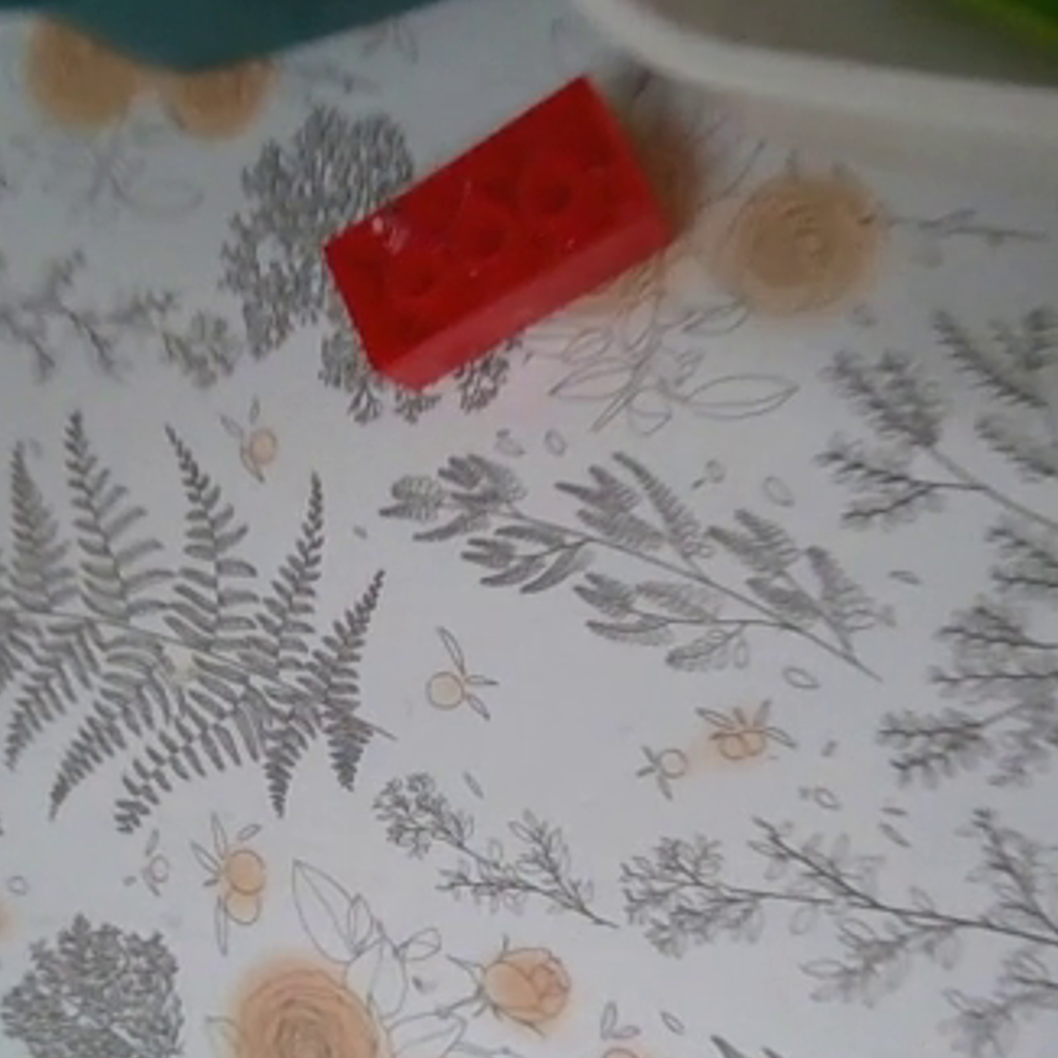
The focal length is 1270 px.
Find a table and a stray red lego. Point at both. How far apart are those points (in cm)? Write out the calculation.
Table: at (761, 858), depth ≈ 25.0 cm
Stray red lego: at (501, 225), depth ≈ 24.9 cm
Offset in the image plane ≈ 13.5 cm
Depth offset = 25.0 − 24.9 = 0.1 cm
Straight-line distance = √(offset in the image plane² + depth offset²) = √(13.5² + 0.1²) = 13.5 cm
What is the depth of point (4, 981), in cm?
32.8
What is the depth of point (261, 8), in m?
0.259
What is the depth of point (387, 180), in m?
0.284
